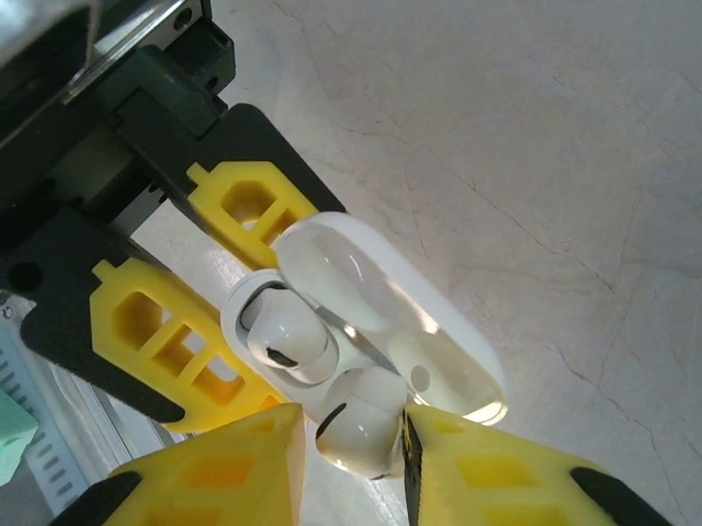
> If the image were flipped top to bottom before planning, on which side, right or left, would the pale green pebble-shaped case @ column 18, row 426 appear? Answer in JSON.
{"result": "left"}
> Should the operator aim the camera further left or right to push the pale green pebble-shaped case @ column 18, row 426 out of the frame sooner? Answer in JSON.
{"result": "right"}
